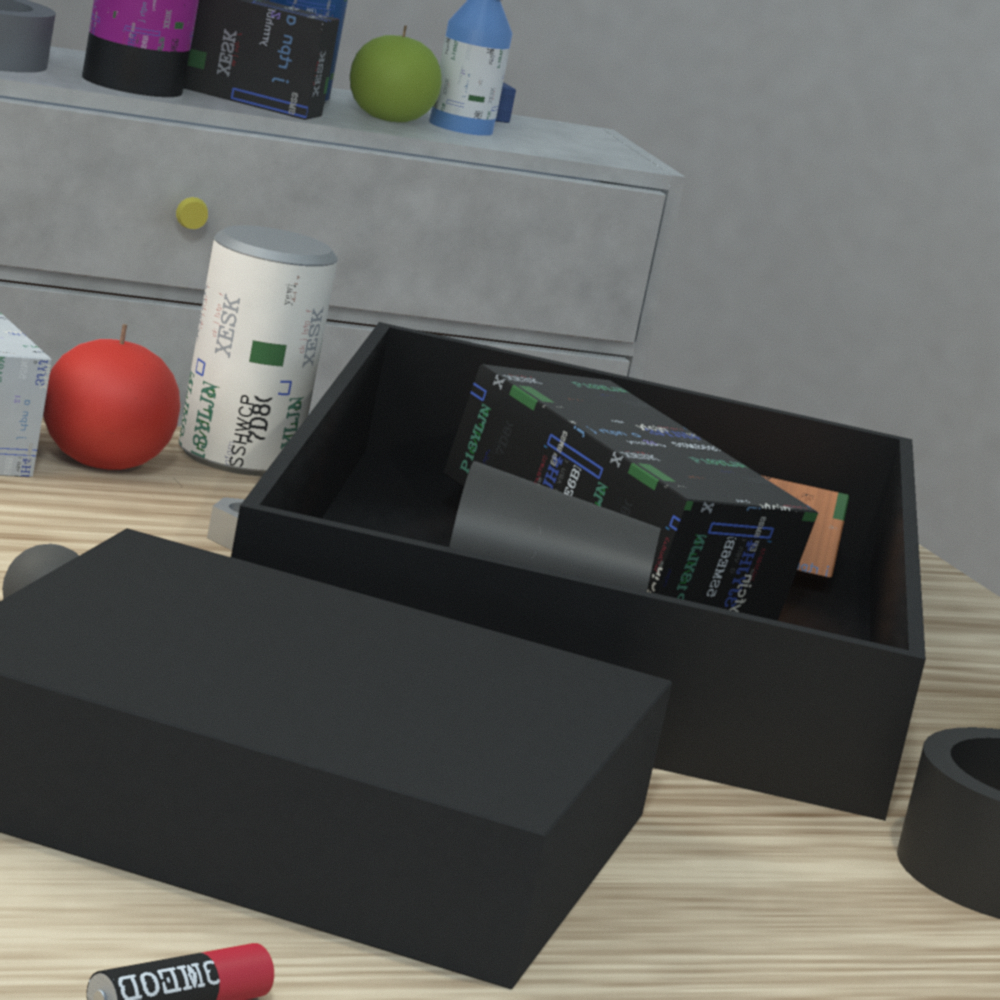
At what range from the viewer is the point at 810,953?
47.01 inches

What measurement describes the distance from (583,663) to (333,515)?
358 millimetres

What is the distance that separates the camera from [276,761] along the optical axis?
43.88 inches

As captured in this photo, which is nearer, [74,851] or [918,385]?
[74,851]

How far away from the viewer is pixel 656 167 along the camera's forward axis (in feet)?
9.330

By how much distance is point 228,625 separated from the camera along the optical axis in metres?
1.237

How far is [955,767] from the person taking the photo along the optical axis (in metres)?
1.286

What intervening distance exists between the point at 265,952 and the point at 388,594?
0.314m

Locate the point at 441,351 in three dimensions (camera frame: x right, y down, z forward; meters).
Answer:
(-0.032, -0.082, 1.723)

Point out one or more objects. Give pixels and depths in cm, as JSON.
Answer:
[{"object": "box", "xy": [317, 751], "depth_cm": 112.5}]

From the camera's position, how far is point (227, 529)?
153.2 cm

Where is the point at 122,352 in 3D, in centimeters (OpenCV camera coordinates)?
(-19.3, -7.5, 160.0)

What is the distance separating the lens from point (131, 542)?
4.312ft

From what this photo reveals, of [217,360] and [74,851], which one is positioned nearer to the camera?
[74,851]

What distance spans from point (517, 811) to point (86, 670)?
0.173 m

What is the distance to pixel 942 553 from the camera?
155.87 inches

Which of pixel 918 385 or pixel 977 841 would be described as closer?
pixel 977 841

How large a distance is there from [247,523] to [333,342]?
4.666 ft
